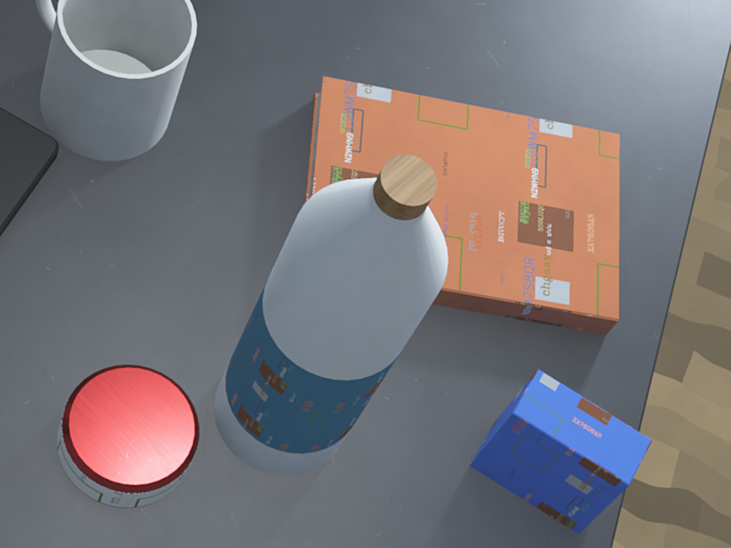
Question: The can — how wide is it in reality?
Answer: 0.08 metres.

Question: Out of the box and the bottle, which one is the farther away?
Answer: The box.

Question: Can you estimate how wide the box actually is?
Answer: 0.09 metres.

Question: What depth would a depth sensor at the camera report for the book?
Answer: 1.36 metres.

